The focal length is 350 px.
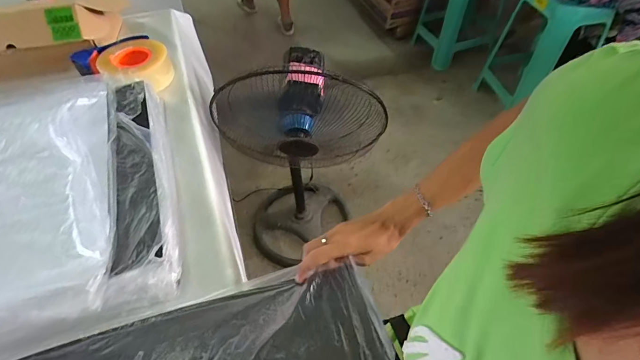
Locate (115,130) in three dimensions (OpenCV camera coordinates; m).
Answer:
(-0.320, -0.078, 0.551)

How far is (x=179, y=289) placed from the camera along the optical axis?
43.0 cm

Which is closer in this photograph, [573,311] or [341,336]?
[573,311]

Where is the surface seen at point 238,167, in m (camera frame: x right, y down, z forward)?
(-0.351, -0.056, 1.524)

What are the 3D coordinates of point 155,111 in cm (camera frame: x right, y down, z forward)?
(-28.9, -12.1, 61.9)

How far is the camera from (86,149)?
516 mm

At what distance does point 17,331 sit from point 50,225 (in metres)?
0.126

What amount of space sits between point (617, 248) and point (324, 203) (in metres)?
1.308

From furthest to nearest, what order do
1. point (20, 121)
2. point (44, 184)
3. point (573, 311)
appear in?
point (20, 121)
point (44, 184)
point (573, 311)

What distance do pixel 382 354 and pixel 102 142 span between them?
1.597 ft

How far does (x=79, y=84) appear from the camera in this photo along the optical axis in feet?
2.031

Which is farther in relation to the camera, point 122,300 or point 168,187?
point 168,187

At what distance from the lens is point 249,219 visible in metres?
1.544

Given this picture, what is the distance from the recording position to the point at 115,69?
64.3cm

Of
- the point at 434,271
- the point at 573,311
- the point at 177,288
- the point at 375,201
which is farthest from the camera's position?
the point at 375,201

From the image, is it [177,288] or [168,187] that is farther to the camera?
[168,187]

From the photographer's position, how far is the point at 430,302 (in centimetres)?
27.8

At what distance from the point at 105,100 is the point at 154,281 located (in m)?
0.348

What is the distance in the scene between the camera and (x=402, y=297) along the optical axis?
1.320 metres

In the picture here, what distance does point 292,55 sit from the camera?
87.4 cm

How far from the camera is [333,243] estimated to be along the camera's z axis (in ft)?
1.426

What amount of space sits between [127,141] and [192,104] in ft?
0.587

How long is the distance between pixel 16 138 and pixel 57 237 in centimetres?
23.5
